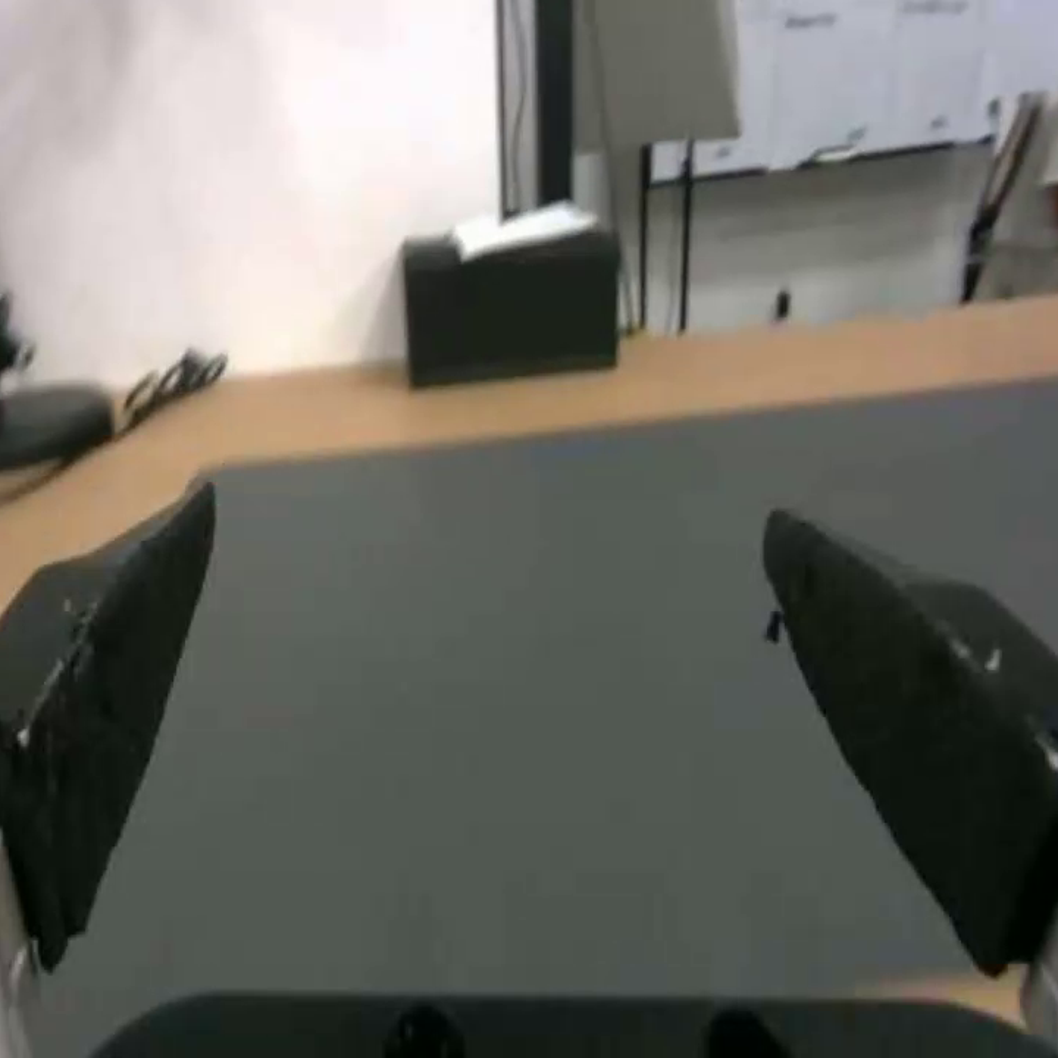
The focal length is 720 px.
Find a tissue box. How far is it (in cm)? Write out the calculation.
Position in the image: (515, 300)
Opposite edges: (402, 303), (617, 279)
Span in the image = sqrt((617 - 402)^2 + (303 - 279)^2) = 216 px
Real span ≈ 20.0 cm
Depth = focal length * real span / span in the image = 720 * 20.0 / 216 = 66.7 cm
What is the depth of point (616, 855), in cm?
22.4
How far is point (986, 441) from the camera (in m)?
0.452
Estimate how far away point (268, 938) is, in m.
0.216
